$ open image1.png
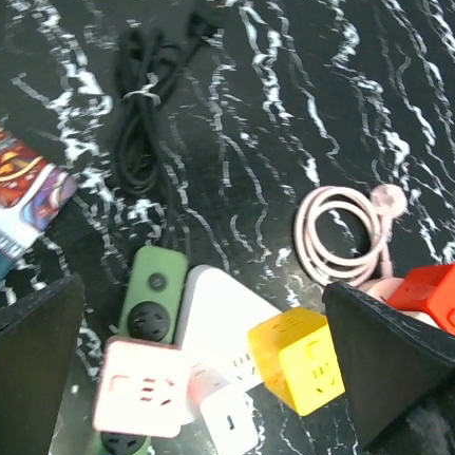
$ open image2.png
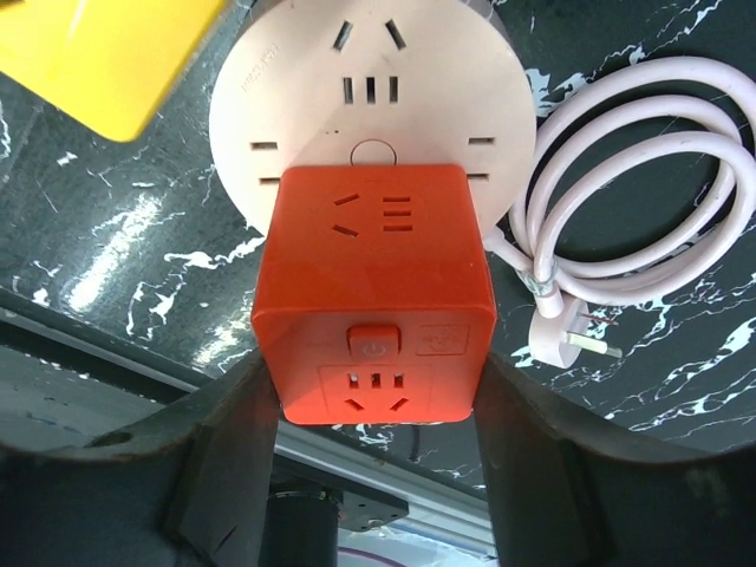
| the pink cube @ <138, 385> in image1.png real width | 62 millimeters. |
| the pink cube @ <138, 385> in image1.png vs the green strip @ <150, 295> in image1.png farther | The green strip. |
